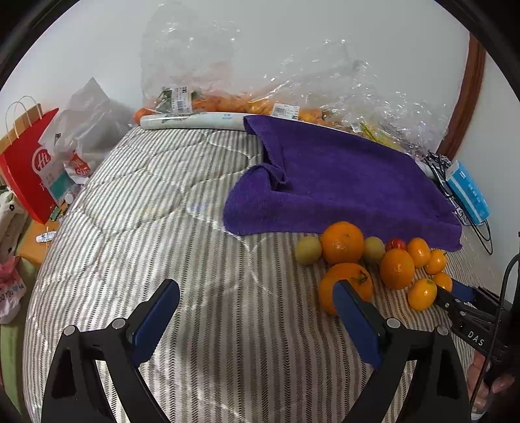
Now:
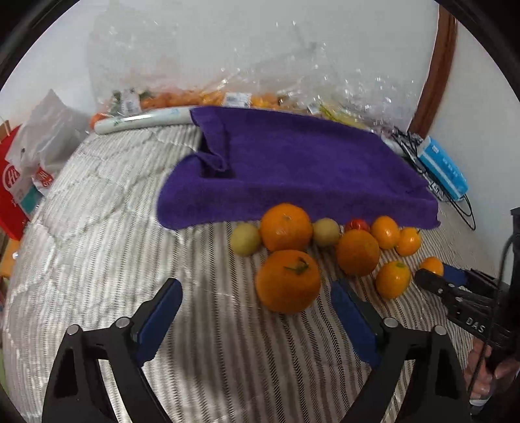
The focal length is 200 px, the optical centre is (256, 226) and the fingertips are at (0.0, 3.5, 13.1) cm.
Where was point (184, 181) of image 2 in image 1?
[253, 190]
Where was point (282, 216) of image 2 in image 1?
[343, 233]
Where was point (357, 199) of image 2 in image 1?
[399, 222]
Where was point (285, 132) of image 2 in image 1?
[332, 149]
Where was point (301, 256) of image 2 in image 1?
[360, 269]
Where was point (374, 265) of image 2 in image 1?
[409, 280]
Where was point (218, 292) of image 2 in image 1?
[284, 297]
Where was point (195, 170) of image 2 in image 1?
[264, 182]
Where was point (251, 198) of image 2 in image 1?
[313, 214]
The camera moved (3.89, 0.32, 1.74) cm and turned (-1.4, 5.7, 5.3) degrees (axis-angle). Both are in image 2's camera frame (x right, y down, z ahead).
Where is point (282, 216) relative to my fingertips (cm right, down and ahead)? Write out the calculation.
In image 1: (343, 233)
Lens distortion: too large to triangulate
Estimated depth ≈ 15.1 cm
Right of the camera = (x - centre x) · depth / focal length = (282 - 256) · 15.1 / 200 = 2.0 cm
Down from the camera = (y - centre y) · depth / focal length = (216 - 226) · 15.1 / 200 = -0.8 cm
From the fingertips = (right, down, depth) - fingertips = (2.0, -0.8, 15.1) - (0.0, 3.5, 13.1) = (2.0, -4.3, 2.0) cm
Between the fingers? no
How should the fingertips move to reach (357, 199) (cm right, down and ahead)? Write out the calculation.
In image 1: (399, 222)
Lens distortion: too large to triangulate
Estimated depth ≈ 17.9 cm
Right of the camera ≈ 9.9 cm
Down from the camera ≈ -2.6 cm
From the fingertips = (right, down, depth) - fingertips = (9.9, -2.6, 17.9) - (0.0, 3.5, 13.1) = (9.9, -6.1, 4.8) cm
Between the fingers? no
